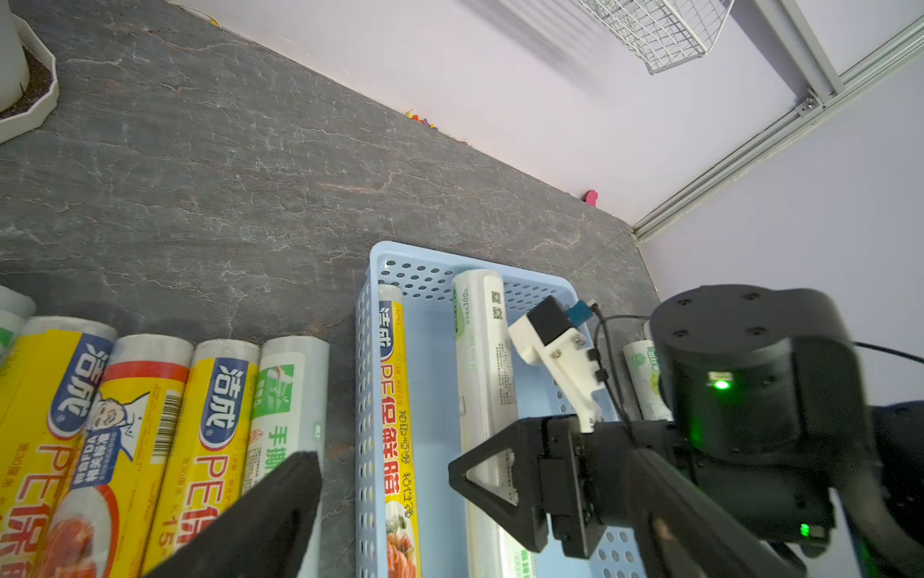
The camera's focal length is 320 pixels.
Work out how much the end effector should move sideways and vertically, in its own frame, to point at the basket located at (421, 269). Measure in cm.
In the end effector's frame, pointing the fingers straight at the basket located at (421, 269) calls for a shift of 4.1 cm left and 4.0 cm down.
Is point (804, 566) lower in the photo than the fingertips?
Yes.
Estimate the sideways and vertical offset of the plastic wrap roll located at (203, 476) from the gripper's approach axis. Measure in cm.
In the gripper's frame, pointing the fingers straight at the plastic wrap roll located at (203, 476) calls for a shift of 15.2 cm left and 9.1 cm down.
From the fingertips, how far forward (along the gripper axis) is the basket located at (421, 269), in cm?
The forward offset of the basket located at (421, 269) from the gripper's fingertips along the gripper's pointing direction is 22.0 cm.
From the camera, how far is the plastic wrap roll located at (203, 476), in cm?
From where the picture was taken, the plastic wrap roll located at (203, 476) is about 18.8 cm away.
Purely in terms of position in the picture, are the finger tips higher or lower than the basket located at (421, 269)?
In the picture, the finger tips appear lower than the basket located at (421, 269).
